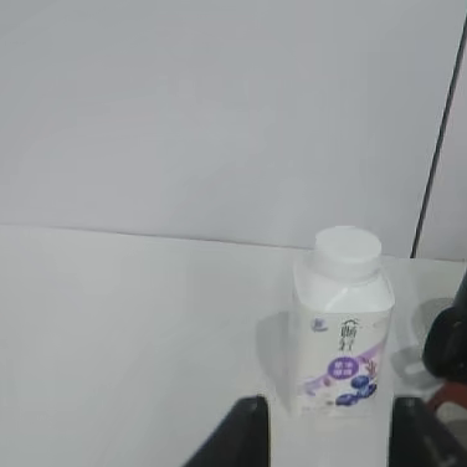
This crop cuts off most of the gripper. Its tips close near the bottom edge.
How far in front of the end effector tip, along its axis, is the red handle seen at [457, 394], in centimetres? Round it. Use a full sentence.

The gripper's remaining advance to be level with the red handle seen at [457, 394] is 27 centimetres.

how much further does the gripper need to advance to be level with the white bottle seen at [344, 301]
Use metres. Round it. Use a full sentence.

Looking down the gripper's axis, the fingertips are behind the white bottle seen at [344, 301] by 0.22 metres.

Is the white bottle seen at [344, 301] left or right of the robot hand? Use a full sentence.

Compared with the jaws, the white bottle seen at [344, 301] is off to the right.

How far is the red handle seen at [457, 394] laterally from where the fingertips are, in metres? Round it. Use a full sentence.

The lateral move that lines the hand up with the red handle seen at [457, 394] is 0.09 metres right.

